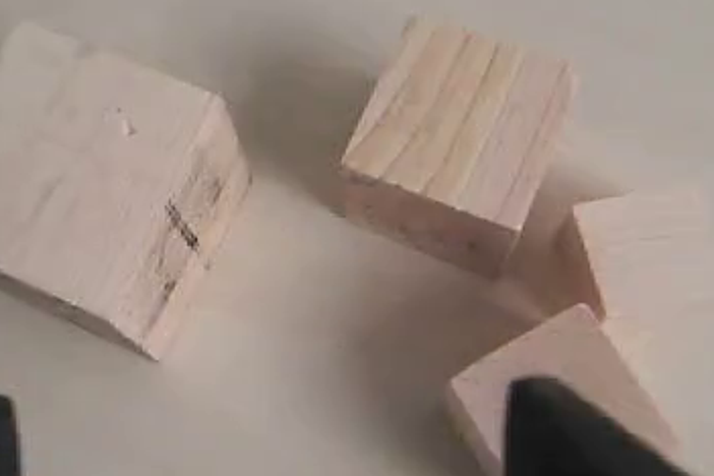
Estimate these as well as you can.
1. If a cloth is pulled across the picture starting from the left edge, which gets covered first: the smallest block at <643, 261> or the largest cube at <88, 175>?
the largest cube
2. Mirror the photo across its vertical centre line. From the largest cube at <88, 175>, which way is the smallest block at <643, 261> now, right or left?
left
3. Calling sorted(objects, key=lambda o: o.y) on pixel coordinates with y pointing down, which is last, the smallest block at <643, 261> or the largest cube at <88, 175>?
the smallest block
